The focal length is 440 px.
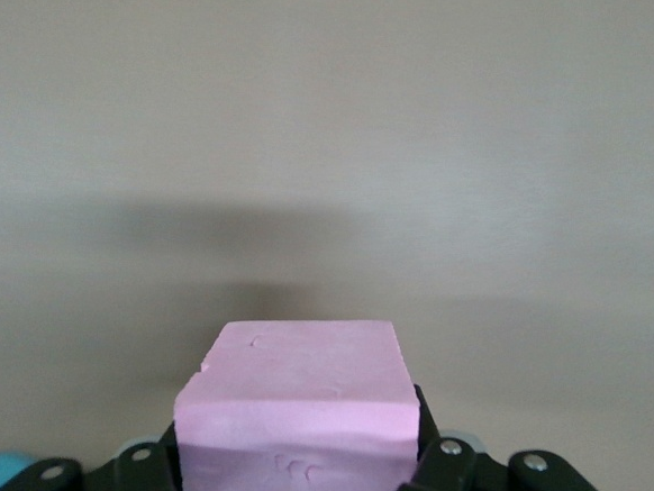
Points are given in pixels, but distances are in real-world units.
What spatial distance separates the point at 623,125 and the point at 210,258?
0.931 feet

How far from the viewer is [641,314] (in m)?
0.285

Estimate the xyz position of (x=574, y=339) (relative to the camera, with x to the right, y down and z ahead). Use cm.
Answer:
(16.6, 6.3, 28.7)

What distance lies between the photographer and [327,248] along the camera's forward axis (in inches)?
11.26

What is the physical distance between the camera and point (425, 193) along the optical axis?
0.282 m

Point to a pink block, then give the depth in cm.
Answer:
(298, 402), 11.0 cm

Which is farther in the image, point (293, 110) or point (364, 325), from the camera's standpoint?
point (293, 110)

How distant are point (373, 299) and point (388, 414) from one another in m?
0.177

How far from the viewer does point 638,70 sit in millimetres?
274

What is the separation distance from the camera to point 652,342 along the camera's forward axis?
0.937ft

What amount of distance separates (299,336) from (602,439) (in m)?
0.263

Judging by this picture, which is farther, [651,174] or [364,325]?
[651,174]

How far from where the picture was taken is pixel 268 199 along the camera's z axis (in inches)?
11.20

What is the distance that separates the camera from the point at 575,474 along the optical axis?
98 millimetres

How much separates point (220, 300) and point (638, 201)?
0.931ft

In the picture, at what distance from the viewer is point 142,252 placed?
28.8cm

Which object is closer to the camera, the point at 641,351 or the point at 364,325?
the point at 364,325

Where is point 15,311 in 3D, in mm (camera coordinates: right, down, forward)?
(-207, 44, 292)
